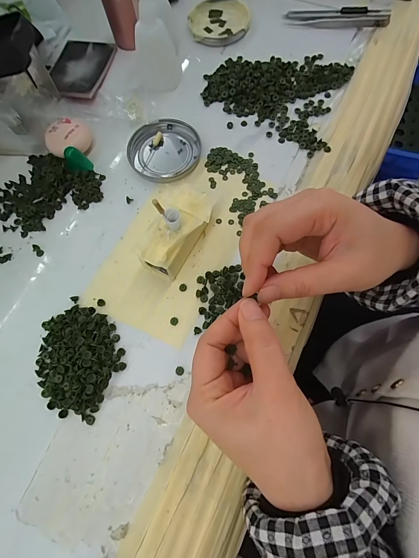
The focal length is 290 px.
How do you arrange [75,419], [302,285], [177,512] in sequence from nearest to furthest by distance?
1. [302,285]
2. [177,512]
3. [75,419]

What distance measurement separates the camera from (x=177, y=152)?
31.9 centimetres

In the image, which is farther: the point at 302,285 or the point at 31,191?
the point at 31,191

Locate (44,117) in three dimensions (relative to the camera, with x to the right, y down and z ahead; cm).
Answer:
(-19.3, -19.0, 33.6)

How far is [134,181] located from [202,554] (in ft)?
1.070

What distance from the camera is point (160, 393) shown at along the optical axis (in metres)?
0.241

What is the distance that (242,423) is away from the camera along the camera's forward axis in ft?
0.524

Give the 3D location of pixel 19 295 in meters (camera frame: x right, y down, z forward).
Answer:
(-0.183, 0.015, 0.274)

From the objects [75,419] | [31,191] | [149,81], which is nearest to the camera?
[75,419]

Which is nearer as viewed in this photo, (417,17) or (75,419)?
(75,419)

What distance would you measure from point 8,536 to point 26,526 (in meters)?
0.014

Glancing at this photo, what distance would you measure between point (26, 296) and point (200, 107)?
28.2 centimetres

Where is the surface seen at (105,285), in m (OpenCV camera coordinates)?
(-0.100, 0.006, 0.274)

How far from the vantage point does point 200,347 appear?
185mm

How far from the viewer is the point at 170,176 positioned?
30.8cm

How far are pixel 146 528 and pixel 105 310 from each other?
0.561 feet

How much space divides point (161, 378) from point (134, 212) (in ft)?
0.552

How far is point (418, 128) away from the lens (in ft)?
2.913

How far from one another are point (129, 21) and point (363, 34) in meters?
0.294

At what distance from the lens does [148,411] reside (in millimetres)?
237

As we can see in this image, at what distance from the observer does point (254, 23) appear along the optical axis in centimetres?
37.3

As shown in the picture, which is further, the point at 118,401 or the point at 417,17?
the point at 417,17

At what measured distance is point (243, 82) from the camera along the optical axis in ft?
1.081
